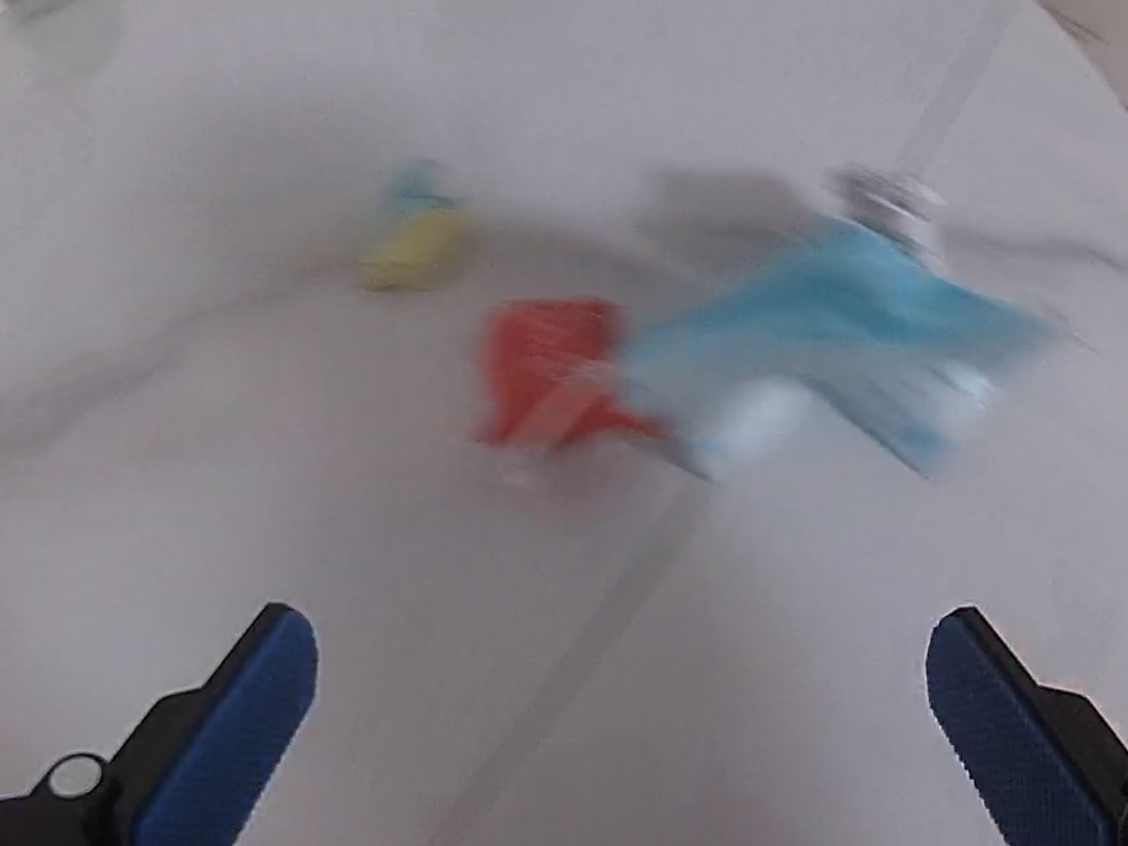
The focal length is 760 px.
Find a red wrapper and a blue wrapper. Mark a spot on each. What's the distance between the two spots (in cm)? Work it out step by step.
Red wrapper: at (549, 370), depth ≈ 25.1 cm
Blue wrapper: at (830, 327), depth ≈ 21.9 cm
Offset across the image ≈ 8.7 cm
Depth offset = 25.1 − 21.9 = 3.2 cm
Total distance = √(offset across the image² + depth offset²) = √(8.7² + 3.2²) = 9.3 cm
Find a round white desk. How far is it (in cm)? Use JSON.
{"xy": [143, 476], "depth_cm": 24.7}
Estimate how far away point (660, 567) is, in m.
0.24
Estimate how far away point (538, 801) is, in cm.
20.9
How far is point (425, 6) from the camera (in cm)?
38.6
